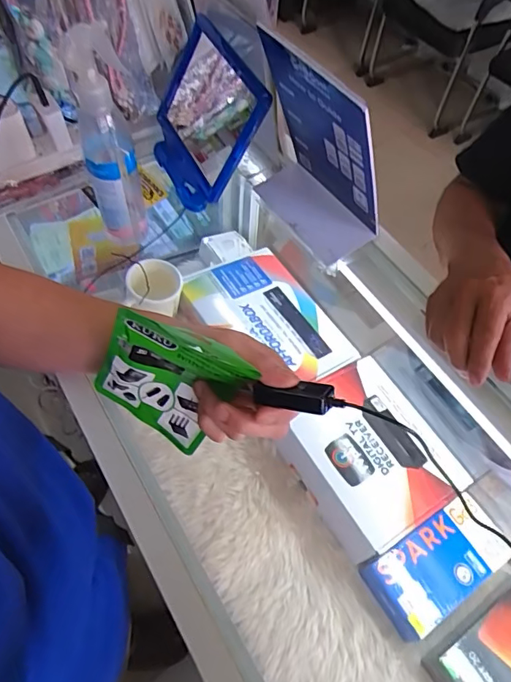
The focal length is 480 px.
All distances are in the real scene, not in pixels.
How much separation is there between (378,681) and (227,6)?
2.500 ft

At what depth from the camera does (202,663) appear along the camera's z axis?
1.142ft

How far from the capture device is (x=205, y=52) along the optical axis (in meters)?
0.627

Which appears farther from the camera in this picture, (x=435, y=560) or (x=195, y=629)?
(x=435, y=560)

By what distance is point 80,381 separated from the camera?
451 mm

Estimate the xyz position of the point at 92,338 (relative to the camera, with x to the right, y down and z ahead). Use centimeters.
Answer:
(-13.6, -0.2, 40.1)

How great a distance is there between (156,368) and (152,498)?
0.116m

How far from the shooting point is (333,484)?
0.604m

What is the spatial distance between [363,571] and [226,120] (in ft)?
2.181

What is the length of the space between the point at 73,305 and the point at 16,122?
26.1 centimetres

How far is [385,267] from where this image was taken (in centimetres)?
56.1

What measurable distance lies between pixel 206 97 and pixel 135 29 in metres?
0.113

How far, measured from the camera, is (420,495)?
0.606 metres

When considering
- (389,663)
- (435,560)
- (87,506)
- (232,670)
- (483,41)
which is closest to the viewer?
(232,670)

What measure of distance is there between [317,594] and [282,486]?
133mm

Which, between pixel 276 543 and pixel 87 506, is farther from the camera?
pixel 276 543

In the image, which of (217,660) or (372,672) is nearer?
(217,660)

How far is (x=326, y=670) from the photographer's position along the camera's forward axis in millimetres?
537

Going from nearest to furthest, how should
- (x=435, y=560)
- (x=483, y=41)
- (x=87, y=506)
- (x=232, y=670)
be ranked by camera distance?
(x=232, y=670) → (x=87, y=506) → (x=435, y=560) → (x=483, y=41)

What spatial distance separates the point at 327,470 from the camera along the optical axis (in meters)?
0.614

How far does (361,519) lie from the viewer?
585 mm

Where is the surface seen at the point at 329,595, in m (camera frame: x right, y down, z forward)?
(0.089, 0.308, 0.585)

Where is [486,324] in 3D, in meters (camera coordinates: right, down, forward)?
(0.208, -0.015, 0.435)
